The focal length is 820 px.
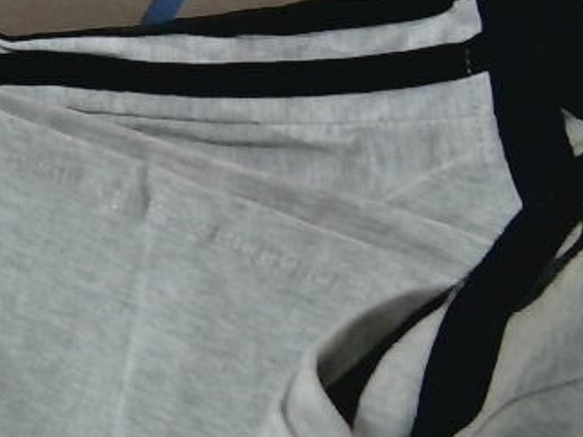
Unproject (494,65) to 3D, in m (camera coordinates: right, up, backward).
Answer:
(0.061, 0.047, -0.254)

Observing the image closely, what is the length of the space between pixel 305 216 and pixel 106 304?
79 millimetres

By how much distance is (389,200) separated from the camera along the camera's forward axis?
0.27 m

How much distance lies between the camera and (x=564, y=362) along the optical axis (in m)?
0.24

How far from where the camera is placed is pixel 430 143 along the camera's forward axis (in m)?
0.26

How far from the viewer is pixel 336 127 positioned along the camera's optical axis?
0.27 meters

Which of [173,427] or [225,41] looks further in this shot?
[173,427]

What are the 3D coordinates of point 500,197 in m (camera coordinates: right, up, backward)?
(0.063, 0.007, -0.258)

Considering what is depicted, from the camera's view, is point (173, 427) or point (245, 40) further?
point (173, 427)

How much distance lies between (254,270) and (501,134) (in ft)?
0.29

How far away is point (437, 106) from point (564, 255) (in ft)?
0.19

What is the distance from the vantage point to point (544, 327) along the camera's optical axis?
23.8cm

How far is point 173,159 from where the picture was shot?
27.5cm

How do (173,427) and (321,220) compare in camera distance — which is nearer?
(321,220)

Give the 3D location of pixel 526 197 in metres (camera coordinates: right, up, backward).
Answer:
(0.070, 0.007, -0.256)

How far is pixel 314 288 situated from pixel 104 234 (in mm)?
75

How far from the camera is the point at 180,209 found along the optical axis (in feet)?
0.90

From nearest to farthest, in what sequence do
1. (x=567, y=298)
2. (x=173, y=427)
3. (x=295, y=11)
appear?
(x=567, y=298) < (x=295, y=11) < (x=173, y=427)

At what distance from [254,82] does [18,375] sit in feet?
0.45

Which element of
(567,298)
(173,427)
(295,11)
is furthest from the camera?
(173,427)

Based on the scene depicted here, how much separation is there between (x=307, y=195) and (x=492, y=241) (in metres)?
0.06

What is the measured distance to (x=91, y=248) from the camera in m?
0.29

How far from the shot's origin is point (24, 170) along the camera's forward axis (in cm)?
28.2
